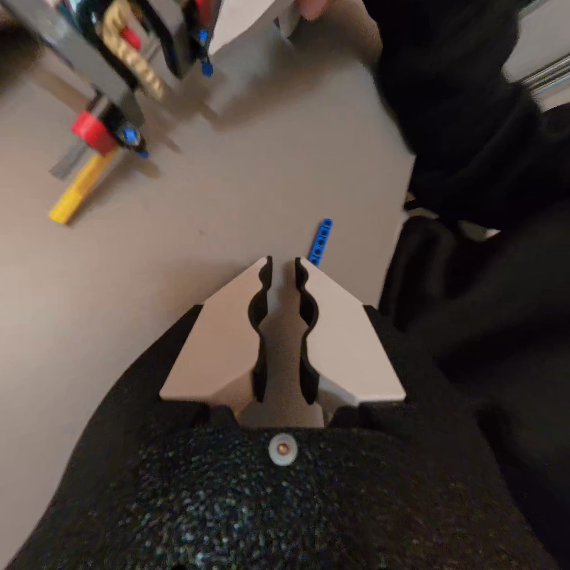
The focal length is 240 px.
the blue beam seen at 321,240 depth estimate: 7.0 in.
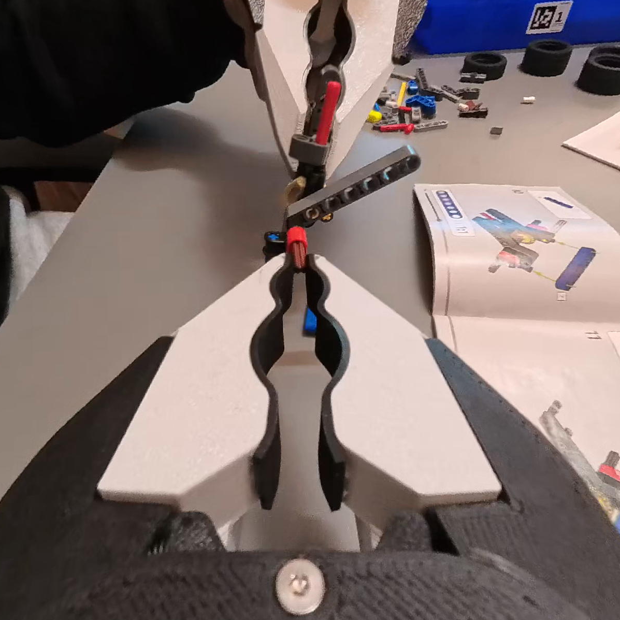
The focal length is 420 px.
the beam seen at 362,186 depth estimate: 6.2 in.
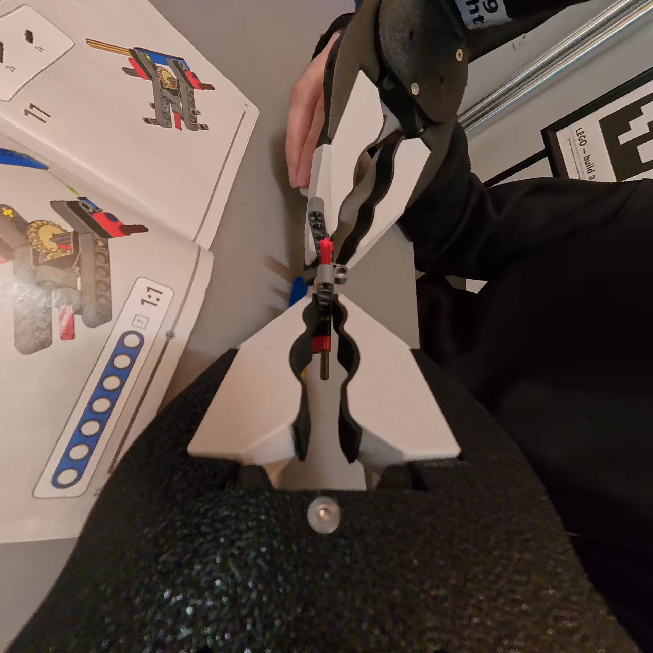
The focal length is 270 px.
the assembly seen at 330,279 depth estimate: 4.8 in.
